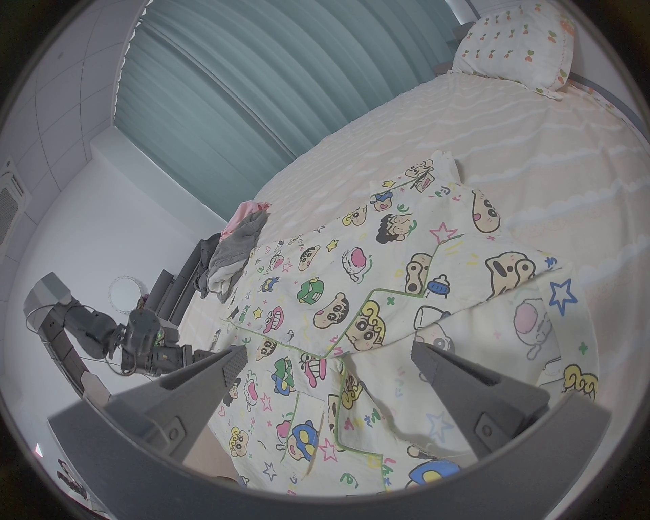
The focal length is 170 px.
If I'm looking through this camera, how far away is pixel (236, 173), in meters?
1.72 m
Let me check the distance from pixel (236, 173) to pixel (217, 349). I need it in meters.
1.96 m
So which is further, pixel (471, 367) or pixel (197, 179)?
Pixel (197, 179)
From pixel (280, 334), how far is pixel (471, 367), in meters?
0.24 m
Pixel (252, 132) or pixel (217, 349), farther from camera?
Pixel (252, 132)
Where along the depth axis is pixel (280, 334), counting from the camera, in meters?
0.24 m
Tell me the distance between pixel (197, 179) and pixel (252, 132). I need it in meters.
1.13 m
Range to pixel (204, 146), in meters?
1.44 m
